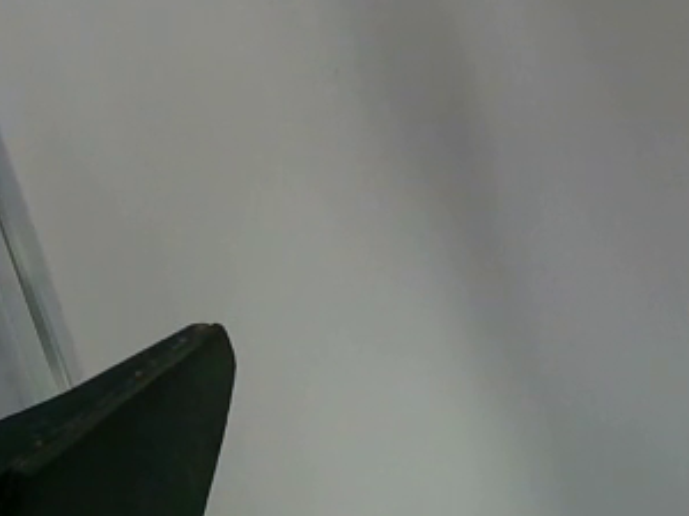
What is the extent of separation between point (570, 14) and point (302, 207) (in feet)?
0.361

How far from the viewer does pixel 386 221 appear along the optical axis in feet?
0.979

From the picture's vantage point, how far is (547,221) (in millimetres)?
278

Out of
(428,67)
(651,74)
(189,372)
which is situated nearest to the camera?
(189,372)

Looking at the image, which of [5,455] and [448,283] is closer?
[5,455]

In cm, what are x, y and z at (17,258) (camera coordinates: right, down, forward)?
(-12.7, 0.0, 37.3)

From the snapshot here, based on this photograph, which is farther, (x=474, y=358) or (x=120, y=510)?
(x=474, y=358)

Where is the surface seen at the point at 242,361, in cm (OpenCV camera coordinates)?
(-3.6, 3.7, 33.2)

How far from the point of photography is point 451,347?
0.300 m

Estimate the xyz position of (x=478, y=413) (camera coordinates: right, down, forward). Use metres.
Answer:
(0.046, 0.053, 0.302)

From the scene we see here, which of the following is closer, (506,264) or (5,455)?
(5,455)

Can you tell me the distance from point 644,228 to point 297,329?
0.125 m

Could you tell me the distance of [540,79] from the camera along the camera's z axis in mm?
268

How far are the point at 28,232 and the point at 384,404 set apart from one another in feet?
0.499

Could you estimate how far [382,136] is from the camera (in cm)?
29.2

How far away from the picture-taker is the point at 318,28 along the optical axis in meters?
0.292

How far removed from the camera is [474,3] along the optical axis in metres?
0.271

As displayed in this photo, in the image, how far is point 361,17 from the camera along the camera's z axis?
286mm

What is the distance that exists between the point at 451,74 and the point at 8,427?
20.2 centimetres

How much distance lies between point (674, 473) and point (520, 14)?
0.507 ft

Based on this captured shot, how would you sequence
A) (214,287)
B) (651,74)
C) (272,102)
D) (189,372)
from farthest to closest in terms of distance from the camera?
(214,287), (272,102), (651,74), (189,372)

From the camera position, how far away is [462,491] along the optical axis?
0.311 meters

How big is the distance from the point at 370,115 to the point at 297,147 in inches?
1.13
